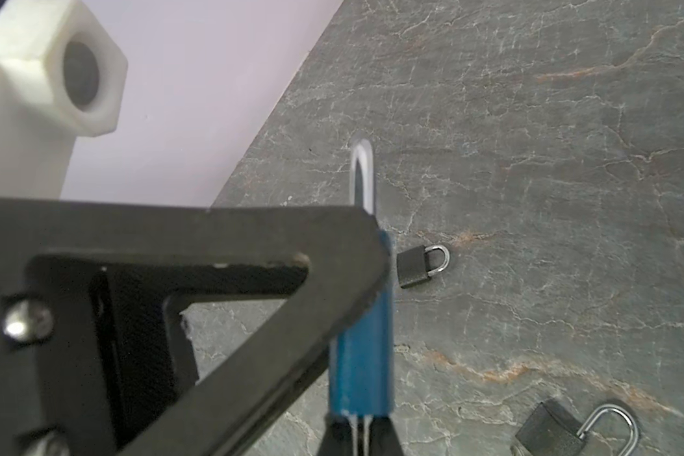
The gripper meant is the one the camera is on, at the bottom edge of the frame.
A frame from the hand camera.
How much should the hand move in the plane perpendicular to the gripper's axis to point right at the blue padlock at pixel (362, 347)? Answer: Right 0.2 centimeters, up 2.2 centimeters
From the wrist camera view, how far is the closed black padlock at pixel (419, 266) from the fingertips? Answer: 30.5 centimeters
Please report the distance between the lens and the blue padlock at pixel (362, 347). Answer: 8.7 centimeters
